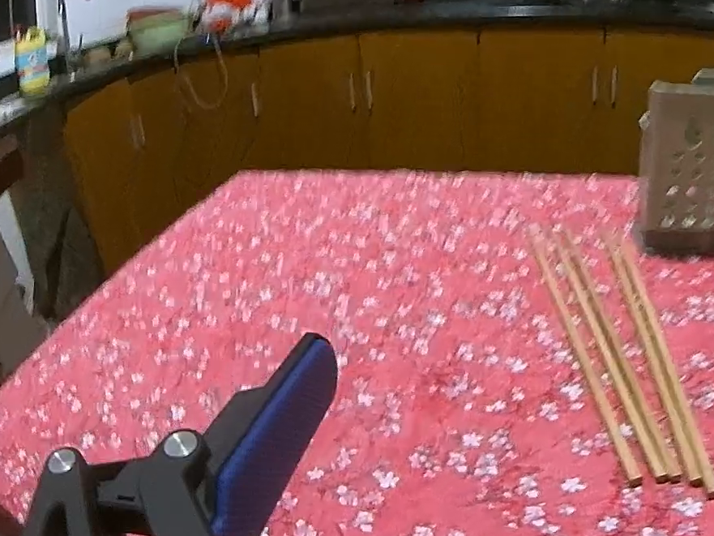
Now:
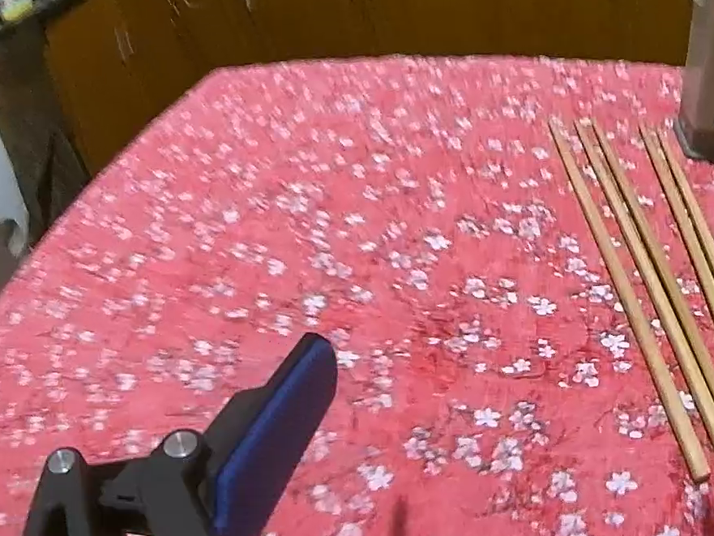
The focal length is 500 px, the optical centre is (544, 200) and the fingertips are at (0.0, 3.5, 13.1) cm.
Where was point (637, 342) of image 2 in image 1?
[588, 389]
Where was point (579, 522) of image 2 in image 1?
[540, 511]
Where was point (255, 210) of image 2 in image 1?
[286, 292]
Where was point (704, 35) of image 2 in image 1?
[649, 152]
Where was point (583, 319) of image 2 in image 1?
[547, 374]
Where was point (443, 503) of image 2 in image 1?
[437, 497]
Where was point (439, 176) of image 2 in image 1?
[438, 271]
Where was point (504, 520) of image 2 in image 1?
[482, 509]
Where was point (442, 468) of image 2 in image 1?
[437, 473]
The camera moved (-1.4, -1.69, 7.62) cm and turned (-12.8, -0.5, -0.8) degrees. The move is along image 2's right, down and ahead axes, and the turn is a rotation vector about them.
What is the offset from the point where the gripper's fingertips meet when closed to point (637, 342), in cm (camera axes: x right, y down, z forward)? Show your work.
Same point in image 1: (588, 389)
Lens distortion: too large to triangulate
Estimated depth ≈ 21.3 cm
Right of the camera ≈ 4.1 cm
Down from the camera ≈ 6.3 cm
From the fingertips = (right, down, depth) − fingertips = (4.1, 6.3, 21.3) − (0.0, 3.5, 13.1) = (4.1, 2.8, 8.2) cm
Between the fingers? no
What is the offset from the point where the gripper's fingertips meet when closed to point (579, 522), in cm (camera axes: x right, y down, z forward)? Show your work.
Same point in image 1: (540, 511)
Lens distortion: large, but it has little effect on this depth
Without the rotation = (540, 511) rotated by (12.8, 0.5, 0.8) degrees = (541, 373)
Parallax in y = 373 − 522 = -149 px
Pixels from centre = 373 − 200 = 173 px
Depth = (focal length × move down − pixels from centre × move ahead) ÷ parallax = (500 × (-1.69) − 173 × 7.62) ÷ (-149) = (-845 − 1318.26) ÷ (-149) = -2163.26 ÷ (-149) = 14.5 cm
Right of the camera ≈ 1.2 cm
Down from the camera ≈ 11.0 cm
From the fingertips = (right, down, depth) − fingertips = (1.2, 11.0, 14.5) − (0.0, 3.5, 13.1) = (1.2, 7.5, 1.4) cm
Between the fingers? no
